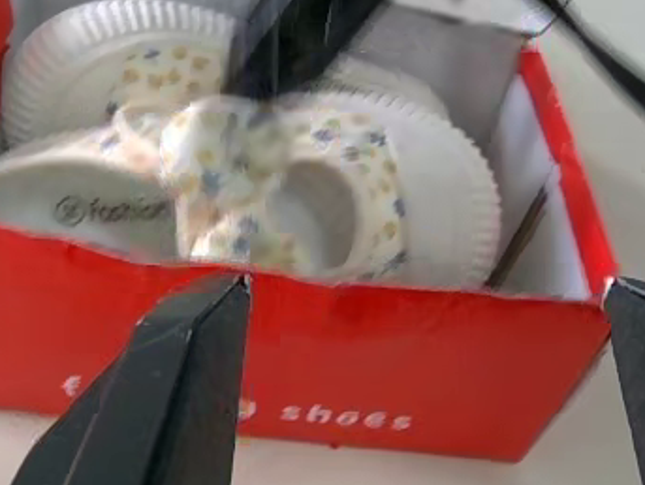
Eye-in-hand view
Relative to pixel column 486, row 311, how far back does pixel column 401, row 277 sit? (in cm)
Pixel column 401, row 277 is farther by 3.3 cm.
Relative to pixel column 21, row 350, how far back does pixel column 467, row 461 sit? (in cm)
Pixel column 467, row 461 is farther by 3.0 cm.
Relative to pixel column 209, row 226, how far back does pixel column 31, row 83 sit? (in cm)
Pixel column 31, row 83 is farther by 4.1 cm.
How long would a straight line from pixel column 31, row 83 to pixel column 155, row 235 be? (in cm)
That's roughly 6.8 cm.
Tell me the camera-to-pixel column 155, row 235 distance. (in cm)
Depth: 20.0 cm.
